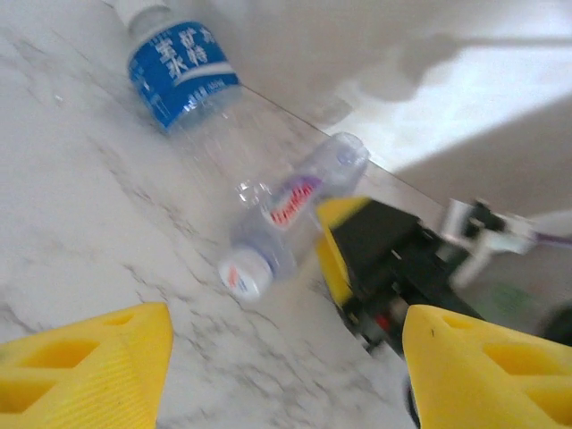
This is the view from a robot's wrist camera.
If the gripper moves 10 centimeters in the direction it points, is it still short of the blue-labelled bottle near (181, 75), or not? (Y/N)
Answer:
Y
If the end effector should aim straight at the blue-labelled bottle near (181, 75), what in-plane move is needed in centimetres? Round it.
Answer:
left by 7 centimeters, up by 4 centimeters
